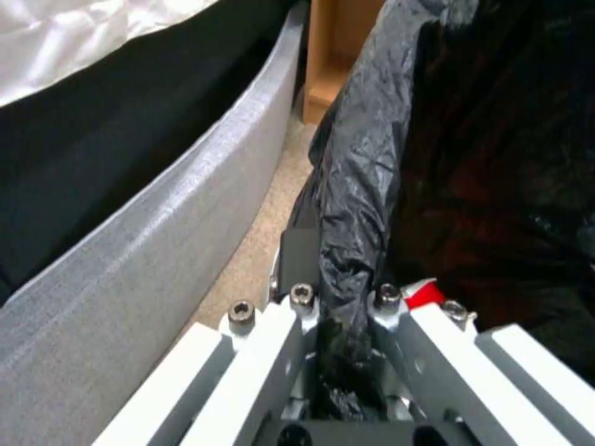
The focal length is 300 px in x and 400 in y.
| greater camera distance (the spot at pixel (431, 34), the spot at pixel (61, 157)) | spot at pixel (61, 157) |
| range to the spot at pixel (55, 271) (cm) | 28.6 |
| the spot at pixel (17, 119) range from camera (cm) | 22.3 |
| the spot at pixel (551, 71) vs the spot at pixel (560, 324) farther | spot at pixel (560, 324) |
| the spot at pixel (381, 119) z-depth (cm) | 12.2 |
| est. distance the spot at pixel (381, 119) to the spot at pixel (61, 157) (cm) | 28.0 |
